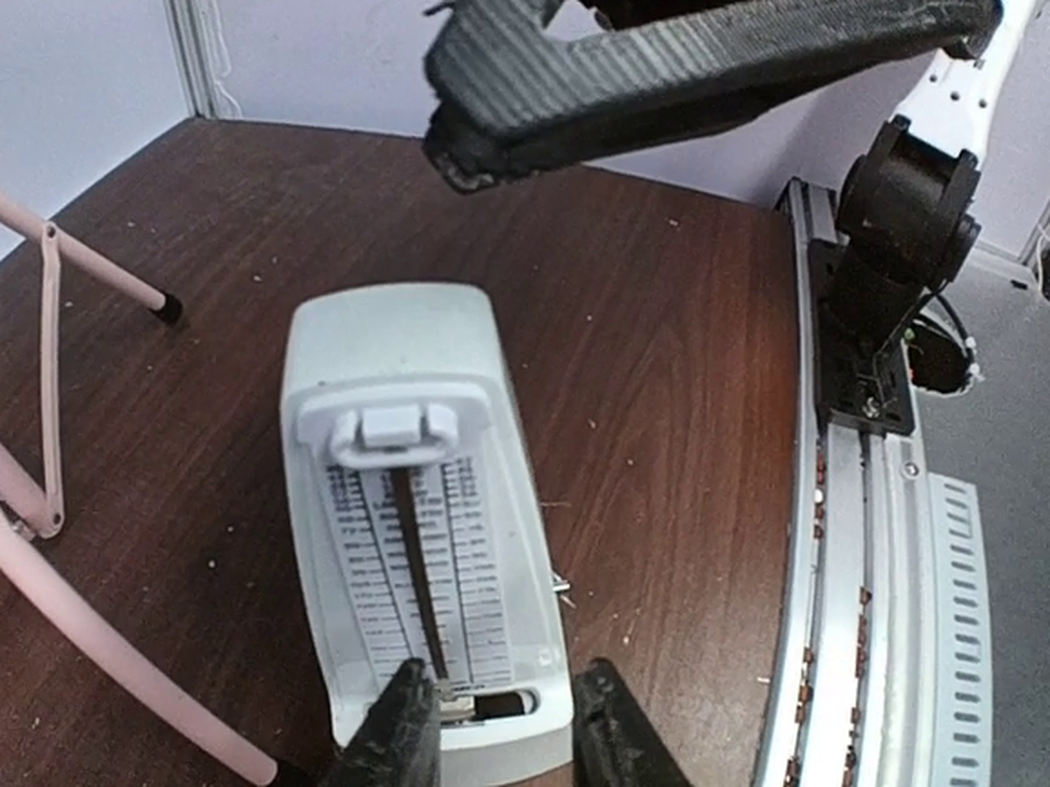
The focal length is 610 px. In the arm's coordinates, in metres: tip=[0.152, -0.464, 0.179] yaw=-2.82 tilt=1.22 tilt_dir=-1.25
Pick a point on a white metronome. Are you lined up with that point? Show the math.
White metronome: at (421, 550)
Spot straight below the gripper: below the image
Offset right in the image ≈ -0.016 m
Offset up in the image ≈ 0.030 m
Image right, in the arm's axes = (cos(yaw), sin(yaw)) = (cos(-2.82), sin(-2.82)) = (-0.949, -0.316)
Image up, in the arm's axes = (-sin(yaw), cos(yaw)) = (0.316, -0.949)
Move = offset right × image right + offset up × image up = -0.016 × (-0.949, -0.316) + 0.030 × (0.316, -0.949) = (0.025, -0.023) m
Goal = tip + move = (0.152, -0.464) + (0.025, -0.023) = (0.177, -0.487) m
Length of the move = √(0.025² + (-0.023)²) = 0.034 m
Lined up (within 0.02 m)? 0.034 ≥ 0.02, so no
